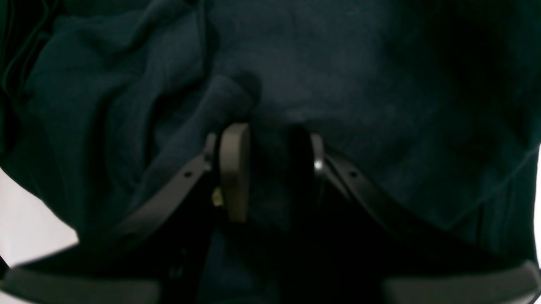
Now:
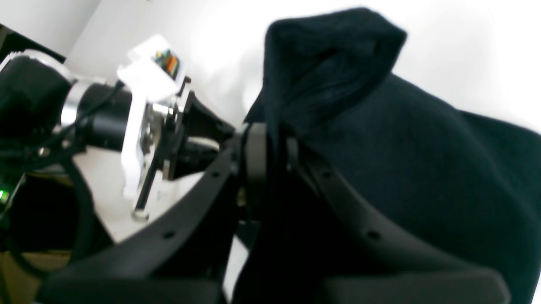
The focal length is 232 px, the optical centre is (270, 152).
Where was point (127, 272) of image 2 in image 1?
on the gripper
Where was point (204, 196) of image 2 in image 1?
on the gripper
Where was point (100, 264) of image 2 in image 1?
on the gripper
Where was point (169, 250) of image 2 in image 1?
on the gripper
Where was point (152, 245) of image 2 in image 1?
on the gripper
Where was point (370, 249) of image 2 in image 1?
on the gripper
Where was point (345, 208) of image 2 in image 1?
on the gripper
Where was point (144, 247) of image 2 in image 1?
on the gripper
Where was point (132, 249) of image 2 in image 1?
on the gripper
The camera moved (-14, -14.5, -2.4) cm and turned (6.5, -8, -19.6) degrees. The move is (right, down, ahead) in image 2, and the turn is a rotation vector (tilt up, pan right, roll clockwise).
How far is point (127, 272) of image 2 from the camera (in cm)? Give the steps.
In image 1: it moves with the camera, so can't triangulate
Depth by eye: about 4.6 cm
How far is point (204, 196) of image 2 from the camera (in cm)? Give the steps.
In image 1: it moves with the camera, so can't triangulate
Depth by eye: about 7.2 cm
